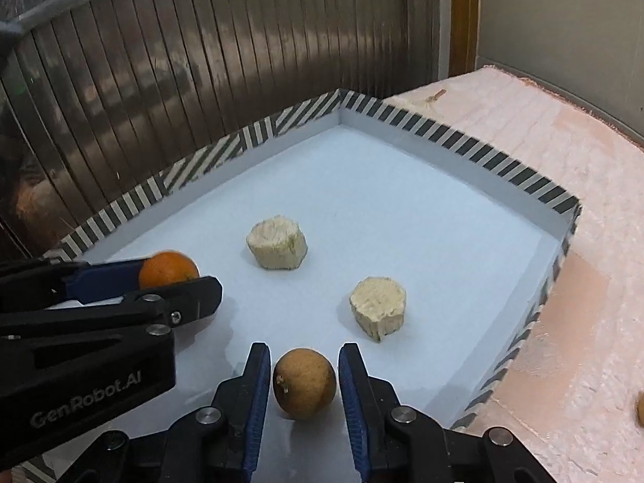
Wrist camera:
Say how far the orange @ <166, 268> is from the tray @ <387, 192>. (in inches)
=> ~6.0 in
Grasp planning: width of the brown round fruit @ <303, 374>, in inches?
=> ~1.0 in
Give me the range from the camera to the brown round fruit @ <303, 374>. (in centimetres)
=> ~11.3 cm
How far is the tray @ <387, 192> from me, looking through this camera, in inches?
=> ~8.4 in
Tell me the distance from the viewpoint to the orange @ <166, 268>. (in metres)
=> ~0.149 m
